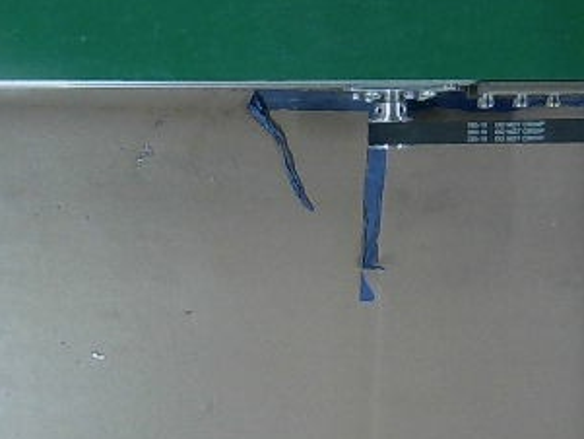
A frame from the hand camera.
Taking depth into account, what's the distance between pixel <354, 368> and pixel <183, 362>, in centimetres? 8.9 centimetres.
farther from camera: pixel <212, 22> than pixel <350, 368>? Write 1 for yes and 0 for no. 0
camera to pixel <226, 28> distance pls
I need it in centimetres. 38.7 centimetres.
